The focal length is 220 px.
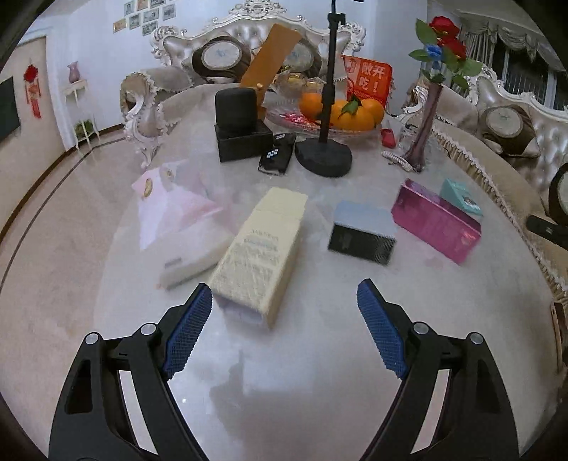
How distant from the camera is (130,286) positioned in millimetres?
183

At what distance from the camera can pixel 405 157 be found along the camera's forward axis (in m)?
0.398

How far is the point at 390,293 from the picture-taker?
0.195 metres

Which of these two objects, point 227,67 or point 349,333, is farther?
point 227,67

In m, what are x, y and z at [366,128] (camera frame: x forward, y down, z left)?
(0.388, -0.209, -0.168)

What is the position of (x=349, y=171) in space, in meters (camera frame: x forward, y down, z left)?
(0.359, -0.103, -0.115)

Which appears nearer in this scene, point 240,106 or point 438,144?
point 240,106

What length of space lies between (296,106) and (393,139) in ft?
0.916

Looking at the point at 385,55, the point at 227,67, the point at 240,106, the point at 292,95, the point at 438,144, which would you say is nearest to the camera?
the point at 240,106

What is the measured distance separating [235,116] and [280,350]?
350 mm

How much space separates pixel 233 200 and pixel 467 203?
0.343 meters

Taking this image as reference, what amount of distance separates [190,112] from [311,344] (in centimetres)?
77.3

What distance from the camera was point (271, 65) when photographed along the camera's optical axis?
1.455 ft

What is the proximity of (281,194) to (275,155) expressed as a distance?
15.8 cm

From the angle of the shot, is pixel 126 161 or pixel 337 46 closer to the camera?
pixel 337 46

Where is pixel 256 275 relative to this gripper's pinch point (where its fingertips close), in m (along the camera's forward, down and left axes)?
(0.023, -0.003, 0.019)

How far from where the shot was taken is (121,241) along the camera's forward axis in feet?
0.738

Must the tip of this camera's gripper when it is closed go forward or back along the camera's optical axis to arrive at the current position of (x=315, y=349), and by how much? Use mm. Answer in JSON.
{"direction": "forward", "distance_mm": 27}

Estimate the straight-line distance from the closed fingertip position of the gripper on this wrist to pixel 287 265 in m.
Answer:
0.042

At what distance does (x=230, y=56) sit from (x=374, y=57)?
1.719 m

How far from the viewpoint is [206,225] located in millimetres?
181

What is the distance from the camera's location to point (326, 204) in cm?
28.9

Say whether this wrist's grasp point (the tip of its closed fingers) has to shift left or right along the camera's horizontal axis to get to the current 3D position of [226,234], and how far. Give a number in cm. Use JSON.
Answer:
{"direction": "left", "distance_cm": 5.2}

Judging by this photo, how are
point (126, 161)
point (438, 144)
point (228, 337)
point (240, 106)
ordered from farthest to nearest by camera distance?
point (126, 161), point (438, 144), point (240, 106), point (228, 337)

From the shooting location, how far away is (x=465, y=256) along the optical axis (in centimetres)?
20.4

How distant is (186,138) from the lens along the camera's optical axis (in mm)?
449

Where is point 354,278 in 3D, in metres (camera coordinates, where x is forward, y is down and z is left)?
(0.207, 0.049, -0.071)
